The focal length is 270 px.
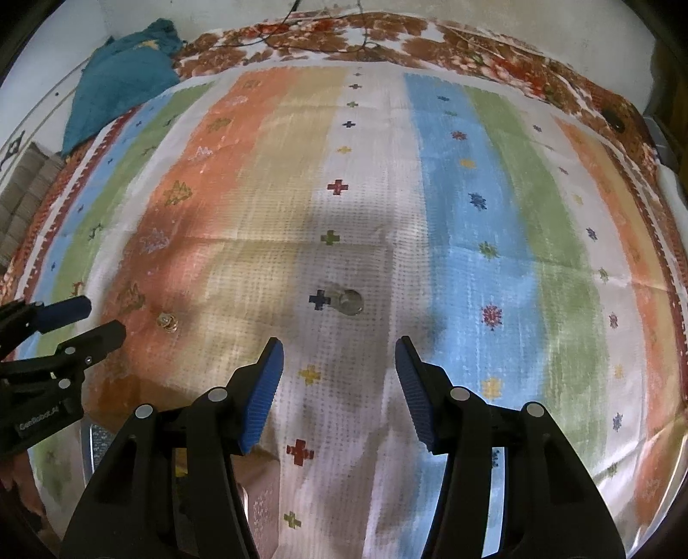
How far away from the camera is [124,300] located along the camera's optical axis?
19.8 centimetres

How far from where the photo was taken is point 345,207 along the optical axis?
23.5 centimetres

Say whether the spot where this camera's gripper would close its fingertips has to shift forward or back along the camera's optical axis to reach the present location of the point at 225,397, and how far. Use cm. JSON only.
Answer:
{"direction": "back", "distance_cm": 5.5}

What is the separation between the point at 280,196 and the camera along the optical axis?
245mm

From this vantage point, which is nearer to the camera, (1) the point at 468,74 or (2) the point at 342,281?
(2) the point at 342,281

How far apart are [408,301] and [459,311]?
1.68 inches

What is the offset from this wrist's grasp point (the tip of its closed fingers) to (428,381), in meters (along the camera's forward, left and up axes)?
(-0.042, -0.029, 0.000)

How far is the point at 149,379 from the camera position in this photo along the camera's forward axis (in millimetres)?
170

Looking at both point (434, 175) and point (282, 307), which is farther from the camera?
point (434, 175)

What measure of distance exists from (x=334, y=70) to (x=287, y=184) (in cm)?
31.4

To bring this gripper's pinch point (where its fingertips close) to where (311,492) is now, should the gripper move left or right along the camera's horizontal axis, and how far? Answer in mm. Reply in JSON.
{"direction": "left", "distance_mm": 23}

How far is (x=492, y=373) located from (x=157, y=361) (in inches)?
10.78

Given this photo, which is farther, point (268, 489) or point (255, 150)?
point (255, 150)

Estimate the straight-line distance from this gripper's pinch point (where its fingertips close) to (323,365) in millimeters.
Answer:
58

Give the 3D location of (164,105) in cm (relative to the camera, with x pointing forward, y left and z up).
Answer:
(37.7, 38.7, 38.1)

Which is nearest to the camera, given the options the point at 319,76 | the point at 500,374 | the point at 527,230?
the point at 500,374

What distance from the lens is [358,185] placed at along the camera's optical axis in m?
0.246

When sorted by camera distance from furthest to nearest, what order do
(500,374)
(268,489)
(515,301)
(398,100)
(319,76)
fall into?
1. (319,76)
2. (398,100)
3. (515,301)
4. (500,374)
5. (268,489)

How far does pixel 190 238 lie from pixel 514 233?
0.324 meters

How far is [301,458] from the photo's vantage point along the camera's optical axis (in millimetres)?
150

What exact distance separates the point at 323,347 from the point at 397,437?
0.084 meters

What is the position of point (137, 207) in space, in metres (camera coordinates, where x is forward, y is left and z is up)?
(0.249, 0.260, 0.092)

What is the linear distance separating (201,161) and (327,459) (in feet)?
1.133

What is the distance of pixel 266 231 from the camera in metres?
0.229

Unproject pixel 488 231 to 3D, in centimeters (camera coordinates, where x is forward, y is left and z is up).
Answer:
(22.2, -13.7, 4.7)

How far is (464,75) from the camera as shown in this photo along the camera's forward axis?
388mm

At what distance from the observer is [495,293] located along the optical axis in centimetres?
19.8
